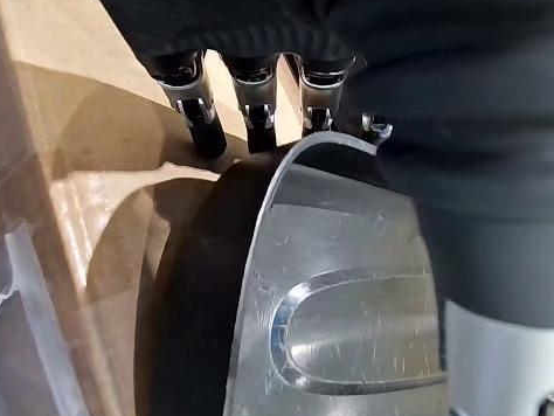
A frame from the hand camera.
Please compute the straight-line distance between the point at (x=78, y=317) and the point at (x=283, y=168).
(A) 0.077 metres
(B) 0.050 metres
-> (A) 0.077 metres
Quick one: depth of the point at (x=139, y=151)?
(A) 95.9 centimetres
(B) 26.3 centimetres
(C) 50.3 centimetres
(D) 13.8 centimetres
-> (D) 13.8 centimetres
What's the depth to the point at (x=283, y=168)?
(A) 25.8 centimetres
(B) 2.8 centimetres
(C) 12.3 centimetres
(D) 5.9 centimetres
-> (C) 12.3 centimetres
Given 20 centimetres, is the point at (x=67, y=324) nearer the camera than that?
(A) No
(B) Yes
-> (B) Yes
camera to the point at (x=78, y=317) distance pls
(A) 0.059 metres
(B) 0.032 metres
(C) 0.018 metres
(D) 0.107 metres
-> (D) 0.107 metres
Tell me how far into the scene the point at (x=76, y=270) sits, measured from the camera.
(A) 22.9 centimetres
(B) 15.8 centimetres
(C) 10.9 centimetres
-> (C) 10.9 centimetres
